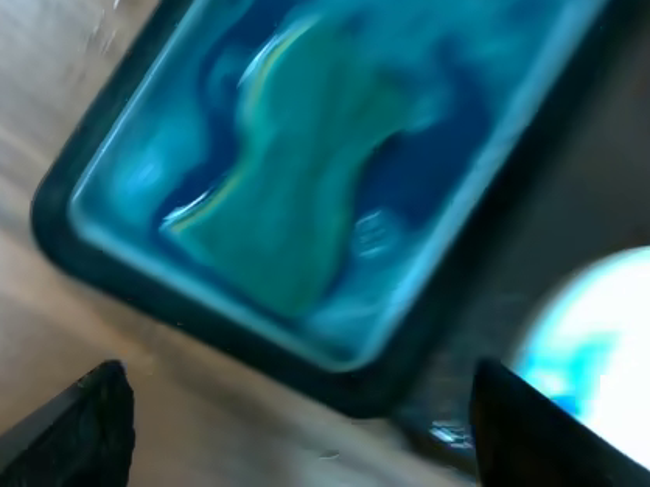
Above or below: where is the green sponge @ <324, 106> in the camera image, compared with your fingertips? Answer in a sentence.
The green sponge @ <324, 106> appears above the fingertips in the camera image.
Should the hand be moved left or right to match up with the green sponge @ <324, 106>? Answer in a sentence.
The green sponge @ <324, 106> is positioned to the gripper's right.
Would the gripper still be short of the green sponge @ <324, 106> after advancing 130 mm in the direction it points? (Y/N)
Y
